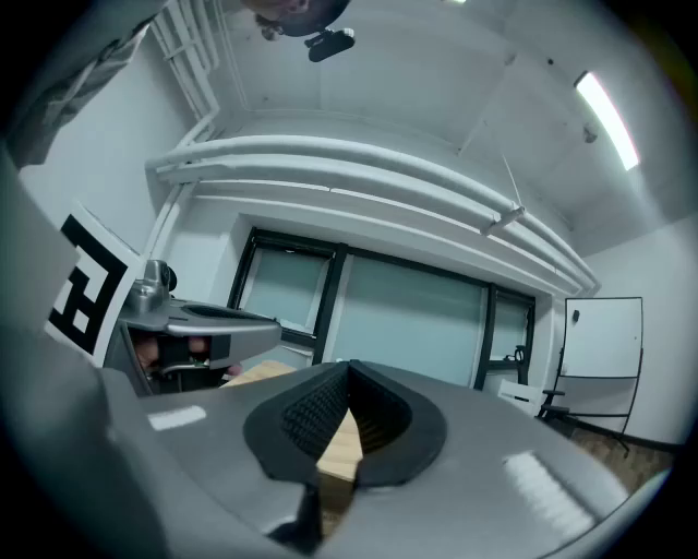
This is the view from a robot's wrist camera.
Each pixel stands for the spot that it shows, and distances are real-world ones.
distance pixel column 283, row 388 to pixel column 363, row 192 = 3.8 feet
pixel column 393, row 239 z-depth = 4.0 feet
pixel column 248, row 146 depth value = 2.3 feet
